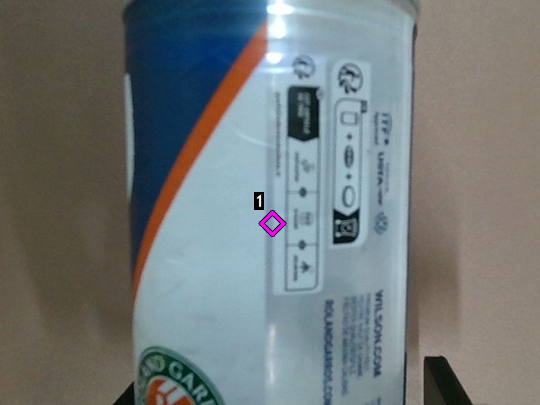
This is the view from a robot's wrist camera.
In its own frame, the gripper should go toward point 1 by 1 mm left and 66 mm up.
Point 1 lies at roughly 85 mm from the camera.
